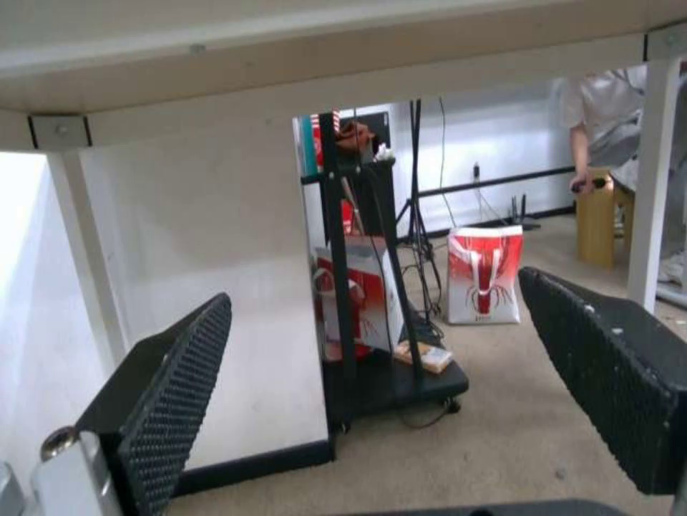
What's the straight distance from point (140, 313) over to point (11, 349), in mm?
307
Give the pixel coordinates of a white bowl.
not in frame
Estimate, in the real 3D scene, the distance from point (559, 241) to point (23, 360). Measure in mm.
2821
